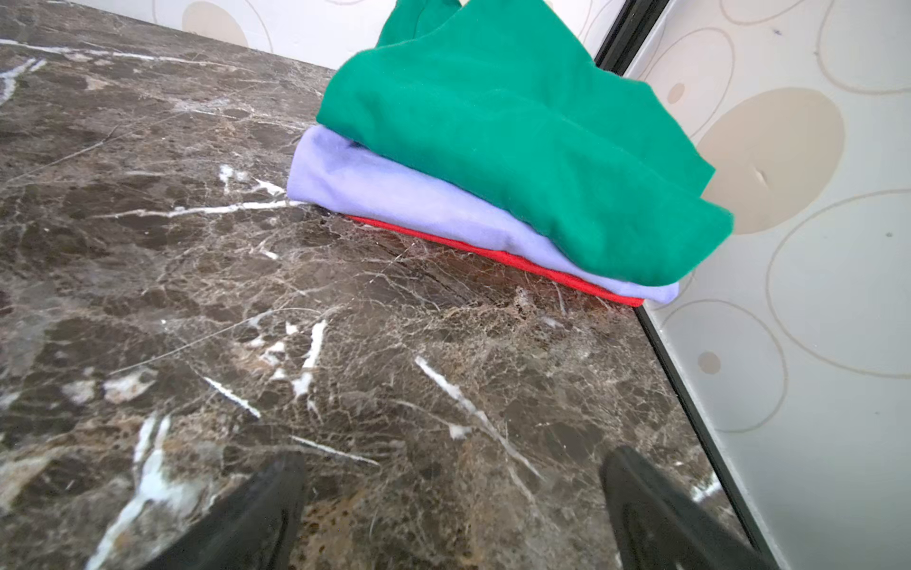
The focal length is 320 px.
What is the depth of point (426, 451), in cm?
15.4
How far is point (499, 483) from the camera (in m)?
0.155
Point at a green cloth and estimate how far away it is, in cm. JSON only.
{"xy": [478, 98], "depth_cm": 18.7}
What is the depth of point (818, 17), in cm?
22.7
